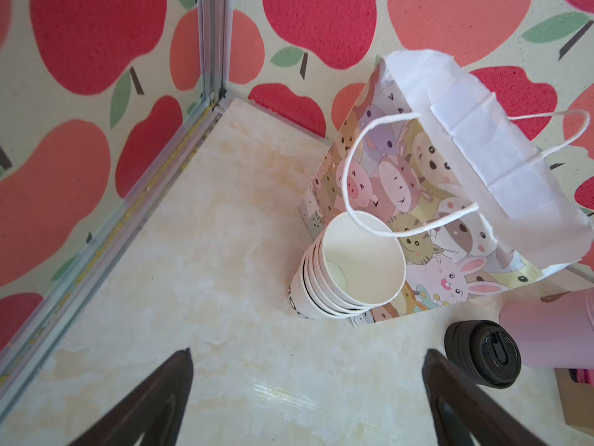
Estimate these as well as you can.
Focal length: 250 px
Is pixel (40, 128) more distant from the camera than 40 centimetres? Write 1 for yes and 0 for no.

0

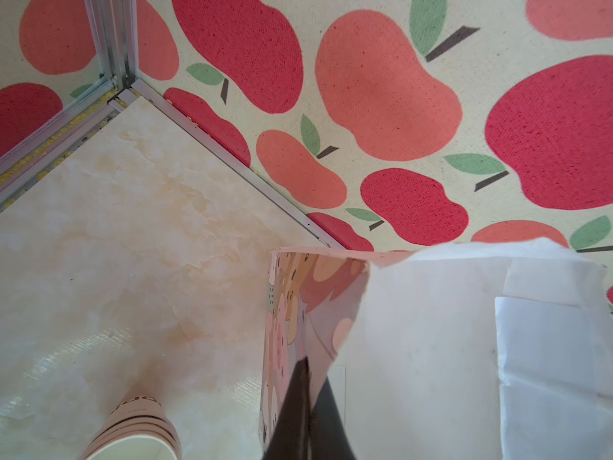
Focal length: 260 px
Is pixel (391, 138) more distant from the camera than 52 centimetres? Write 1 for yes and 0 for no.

0

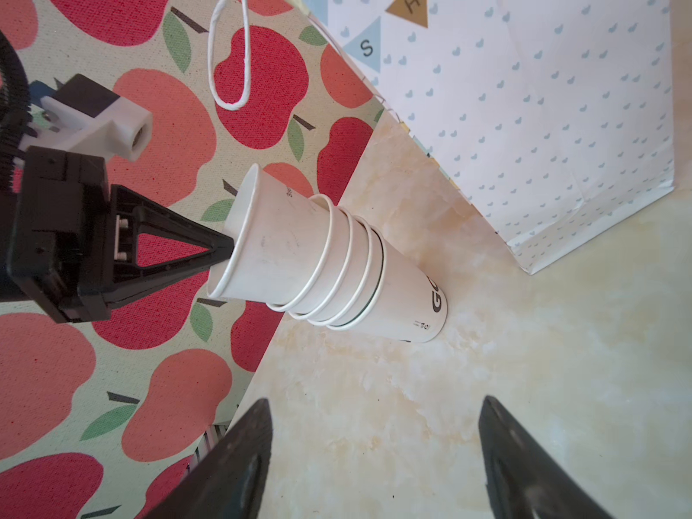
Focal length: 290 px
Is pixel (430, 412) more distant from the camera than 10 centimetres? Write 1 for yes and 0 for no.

1

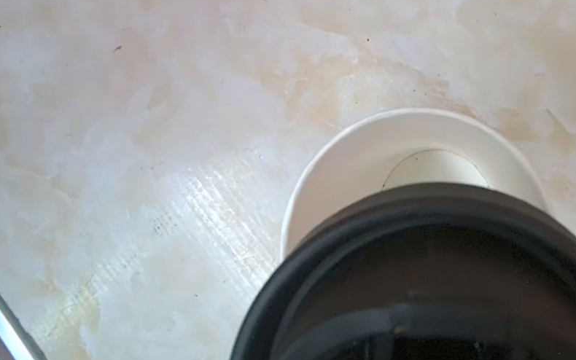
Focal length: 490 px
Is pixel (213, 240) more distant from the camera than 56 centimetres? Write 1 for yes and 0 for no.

0

